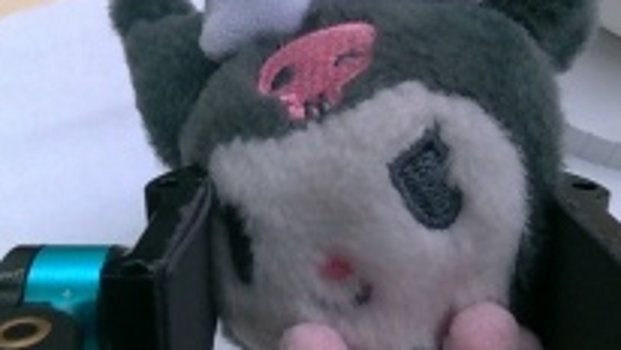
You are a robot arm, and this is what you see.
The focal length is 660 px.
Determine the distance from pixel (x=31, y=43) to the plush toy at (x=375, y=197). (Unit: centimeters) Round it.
25 cm.

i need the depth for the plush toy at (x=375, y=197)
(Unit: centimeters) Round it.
8 cm.

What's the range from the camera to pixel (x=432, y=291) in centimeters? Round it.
8 cm.

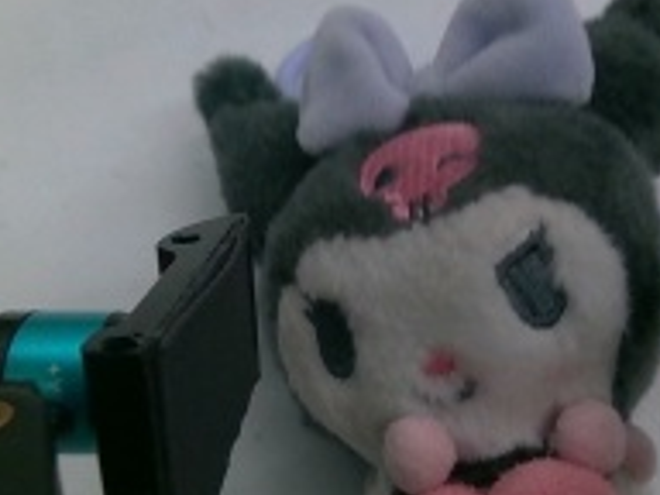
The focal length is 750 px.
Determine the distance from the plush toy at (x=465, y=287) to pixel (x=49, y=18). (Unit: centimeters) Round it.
14 cm.

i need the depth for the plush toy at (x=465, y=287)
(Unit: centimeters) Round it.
9 cm.

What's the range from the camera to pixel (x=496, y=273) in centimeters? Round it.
9 cm.

